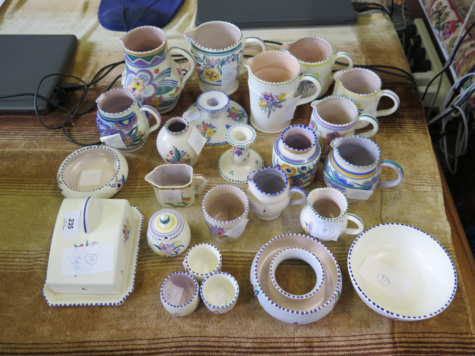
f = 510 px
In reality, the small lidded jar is 63mm wide.
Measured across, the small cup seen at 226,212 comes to 69mm.
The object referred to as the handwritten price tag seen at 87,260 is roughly 74mm long.
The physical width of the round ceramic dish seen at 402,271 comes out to 167mm.
